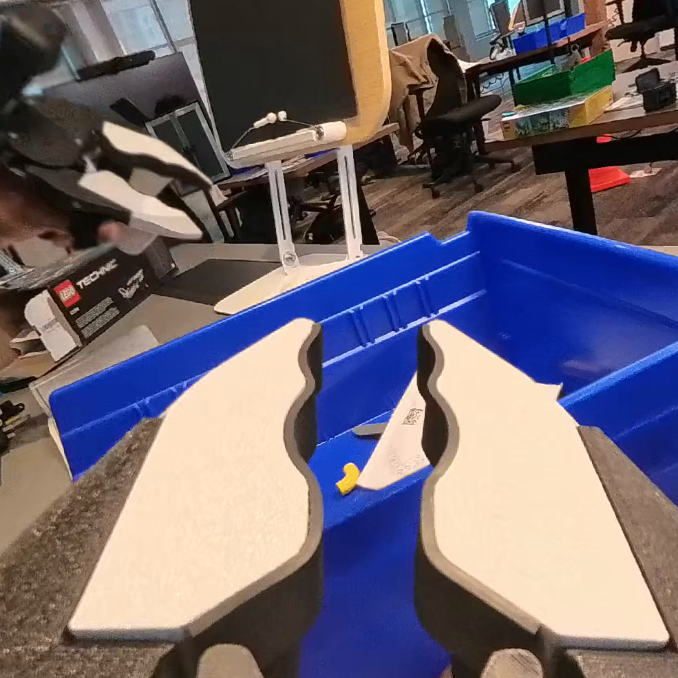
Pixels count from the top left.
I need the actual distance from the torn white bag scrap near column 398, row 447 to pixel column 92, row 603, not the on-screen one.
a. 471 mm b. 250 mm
b.
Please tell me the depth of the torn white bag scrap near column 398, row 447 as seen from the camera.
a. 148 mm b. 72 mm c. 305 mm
c.
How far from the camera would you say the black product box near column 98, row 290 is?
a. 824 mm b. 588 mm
a.
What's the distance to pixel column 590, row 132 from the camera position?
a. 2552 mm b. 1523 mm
b.
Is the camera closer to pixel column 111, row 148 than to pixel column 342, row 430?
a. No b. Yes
a.
